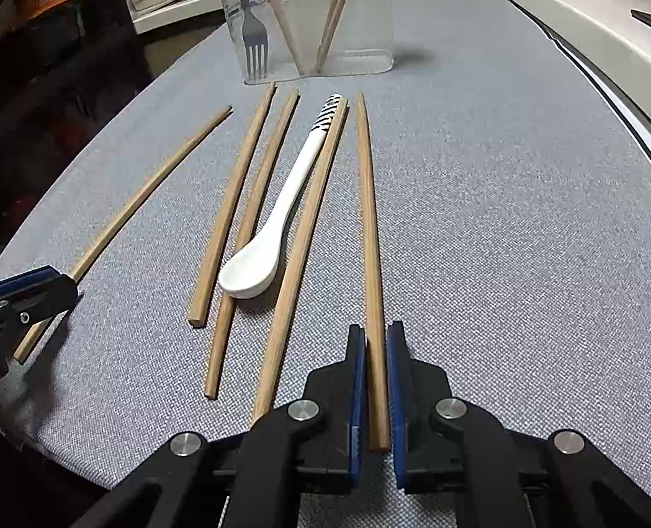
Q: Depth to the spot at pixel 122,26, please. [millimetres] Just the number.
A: 680
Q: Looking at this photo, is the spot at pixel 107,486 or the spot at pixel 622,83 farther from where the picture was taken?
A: spot at pixel 622,83
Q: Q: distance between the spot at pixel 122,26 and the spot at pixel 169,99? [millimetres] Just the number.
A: 615
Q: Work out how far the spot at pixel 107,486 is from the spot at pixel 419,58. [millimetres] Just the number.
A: 367
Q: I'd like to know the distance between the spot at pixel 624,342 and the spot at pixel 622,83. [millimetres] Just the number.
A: 210
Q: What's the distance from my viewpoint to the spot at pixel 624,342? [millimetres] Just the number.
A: 105
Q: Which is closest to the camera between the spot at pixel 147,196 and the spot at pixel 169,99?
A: spot at pixel 147,196
